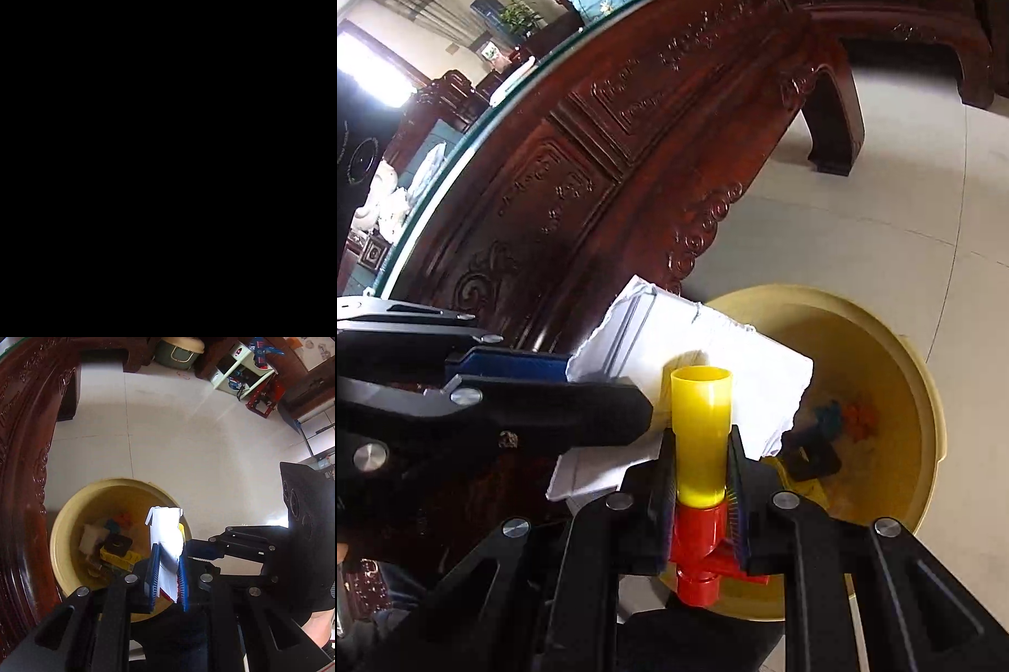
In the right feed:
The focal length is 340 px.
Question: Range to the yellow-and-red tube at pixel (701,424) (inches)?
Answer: around 3.9 inches

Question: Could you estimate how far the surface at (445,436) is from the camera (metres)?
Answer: around 0.050 metres

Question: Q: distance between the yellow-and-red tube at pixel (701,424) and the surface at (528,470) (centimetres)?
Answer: around 26.8 centimetres

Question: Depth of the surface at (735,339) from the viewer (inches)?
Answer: around 4.5 inches

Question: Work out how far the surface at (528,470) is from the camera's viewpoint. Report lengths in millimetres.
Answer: around 292 millimetres

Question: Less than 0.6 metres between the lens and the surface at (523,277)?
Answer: yep

